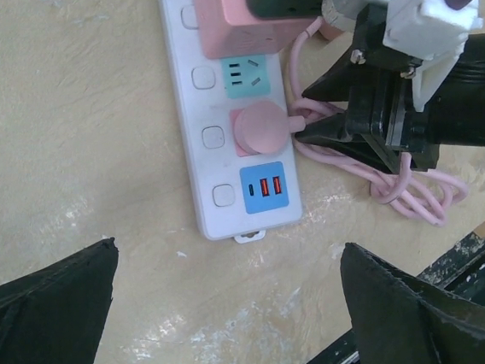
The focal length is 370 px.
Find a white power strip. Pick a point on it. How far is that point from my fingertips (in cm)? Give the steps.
Where the fingertips would meet: at (229, 250), depth ≈ 14.8 cm
White power strip: at (244, 186), depth ≈ 26.7 cm
Ahead = object depth − fingertip depth = 26.7 − 14.8 = 11.9 cm
Right of the fingertips ≈ 0.5 cm
Down from the fingertips ≈ -2.7 cm
Straight-line distance = √(ahead² + right² + down²) = √(11.9² + 0.5² + (-2.7)²) = 12.2 cm
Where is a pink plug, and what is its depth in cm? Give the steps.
Pixel: (265, 126)
Edge pixels: (242, 148), (283, 110)
Span in the image = √((283 − 242)² + (148 − 110)²) = 56 px
Physical span ≈ 3.9 cm
Depth = focal length × physical span ÷ span in the image = 370 × 3.9 ÷ 56 = 25.8 cm
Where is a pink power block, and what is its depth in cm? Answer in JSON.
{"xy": [236, 35], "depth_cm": 21.4}
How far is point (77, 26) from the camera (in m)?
0.261
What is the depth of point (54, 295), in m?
0.097
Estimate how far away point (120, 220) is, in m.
0.274
